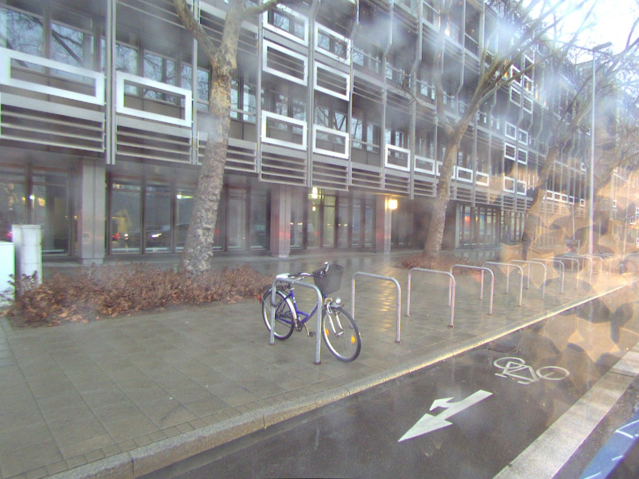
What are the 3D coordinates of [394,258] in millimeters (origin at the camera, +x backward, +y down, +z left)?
(-18466, 849, -3472)

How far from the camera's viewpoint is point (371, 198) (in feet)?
85.2

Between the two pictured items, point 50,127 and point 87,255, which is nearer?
point 50,127

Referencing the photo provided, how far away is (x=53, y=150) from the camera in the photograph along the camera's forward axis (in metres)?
10.7

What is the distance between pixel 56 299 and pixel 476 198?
2504 cm

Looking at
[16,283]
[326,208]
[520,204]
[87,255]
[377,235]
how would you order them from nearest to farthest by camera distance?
[16,283] < [87,255] < [377,235] < [326,208] < [520,204]

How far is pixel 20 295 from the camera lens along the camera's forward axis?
573 centimetres

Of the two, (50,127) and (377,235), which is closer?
(50,127)

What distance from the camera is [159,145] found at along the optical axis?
41.8ft

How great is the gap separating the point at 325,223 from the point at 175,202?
1162 centimetres

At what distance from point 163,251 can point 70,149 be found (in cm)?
599

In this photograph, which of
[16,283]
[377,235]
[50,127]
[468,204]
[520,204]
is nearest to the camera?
[16,283]

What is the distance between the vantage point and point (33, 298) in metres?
5.94

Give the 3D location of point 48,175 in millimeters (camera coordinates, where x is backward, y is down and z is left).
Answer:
(-15112, -2390, 10489)

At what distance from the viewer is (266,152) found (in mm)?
15676

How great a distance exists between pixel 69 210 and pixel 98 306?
947cm

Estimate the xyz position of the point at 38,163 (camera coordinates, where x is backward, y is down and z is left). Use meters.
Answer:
(-13.00, -2.46, 9.37)

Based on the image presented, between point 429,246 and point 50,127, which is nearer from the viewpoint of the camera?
point 50,127

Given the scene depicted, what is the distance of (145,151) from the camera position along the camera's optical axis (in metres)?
12.4

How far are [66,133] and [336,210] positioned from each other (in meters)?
15.4

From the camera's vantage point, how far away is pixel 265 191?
69.6 ft

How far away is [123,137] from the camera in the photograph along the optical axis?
1194 centimetres

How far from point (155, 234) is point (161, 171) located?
44.0 ft
